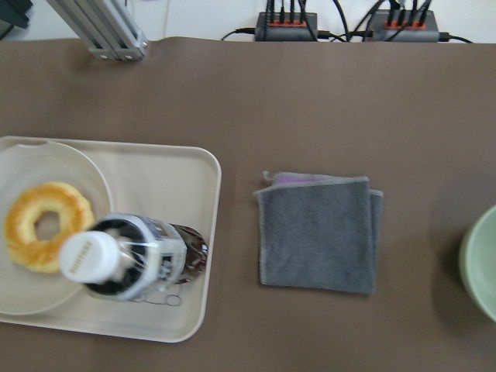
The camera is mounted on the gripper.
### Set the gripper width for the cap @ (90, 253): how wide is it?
3.5 cm.

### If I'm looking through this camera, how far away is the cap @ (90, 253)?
21.6 cm.

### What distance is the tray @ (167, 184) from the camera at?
42.9 cm.

